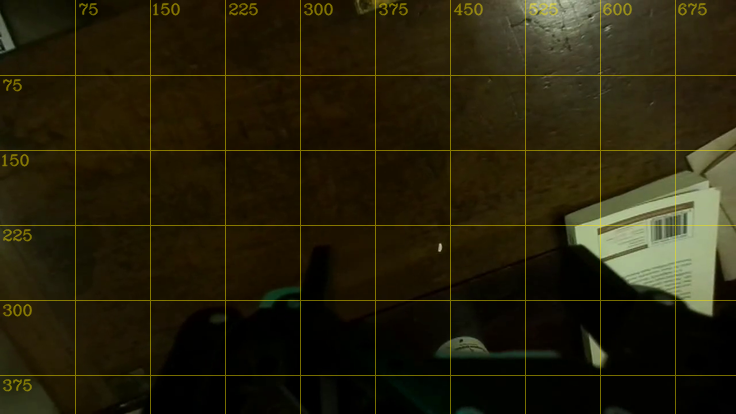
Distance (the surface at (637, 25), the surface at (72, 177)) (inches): 19.1
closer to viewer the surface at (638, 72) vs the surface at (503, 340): surface at (638, 72)
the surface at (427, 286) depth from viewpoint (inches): 16.5
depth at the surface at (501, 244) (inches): 16.1
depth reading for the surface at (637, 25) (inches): 13.6
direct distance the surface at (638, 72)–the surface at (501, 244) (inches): 7.4
